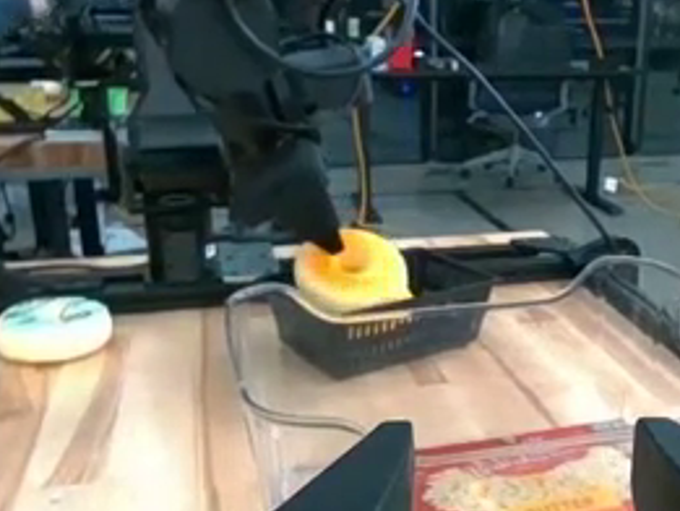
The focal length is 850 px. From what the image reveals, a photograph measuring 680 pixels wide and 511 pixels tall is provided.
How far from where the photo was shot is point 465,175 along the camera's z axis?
5.205 m

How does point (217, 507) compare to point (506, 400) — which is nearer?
point (217, 507)

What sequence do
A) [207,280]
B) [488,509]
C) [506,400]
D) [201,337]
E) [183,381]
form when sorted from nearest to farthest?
1. [488,509]
2. [506,400]
3. [183,381]
4. [201,337]
5. [207,280]

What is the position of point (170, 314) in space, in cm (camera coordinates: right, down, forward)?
(-14.2, 5.1, 75.3)

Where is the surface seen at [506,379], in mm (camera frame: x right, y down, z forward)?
(118, 87, 589)

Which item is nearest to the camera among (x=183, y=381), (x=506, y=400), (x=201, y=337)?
(x=506, y=400)

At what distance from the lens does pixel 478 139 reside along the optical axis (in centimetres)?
511.1

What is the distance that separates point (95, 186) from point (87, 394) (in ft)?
4.351

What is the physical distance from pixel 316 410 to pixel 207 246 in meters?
0.252

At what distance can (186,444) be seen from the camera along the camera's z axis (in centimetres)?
51.9

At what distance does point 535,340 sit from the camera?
65.9 centimetres

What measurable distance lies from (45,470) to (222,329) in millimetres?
231

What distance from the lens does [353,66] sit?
1.810 feet

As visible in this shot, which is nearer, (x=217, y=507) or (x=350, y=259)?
(x=217, y=507)

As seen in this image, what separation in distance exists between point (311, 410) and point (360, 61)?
0.749 ft

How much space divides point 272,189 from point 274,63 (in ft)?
0.258

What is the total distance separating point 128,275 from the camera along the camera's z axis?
0.800m

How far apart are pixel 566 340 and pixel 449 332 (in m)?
0.098

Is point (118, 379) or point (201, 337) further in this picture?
point (201, 337)

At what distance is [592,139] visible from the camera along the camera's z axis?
477.1cm

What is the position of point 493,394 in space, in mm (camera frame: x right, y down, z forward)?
(105, 94, 566)

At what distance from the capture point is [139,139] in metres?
0.699

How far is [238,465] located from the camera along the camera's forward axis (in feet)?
1.621
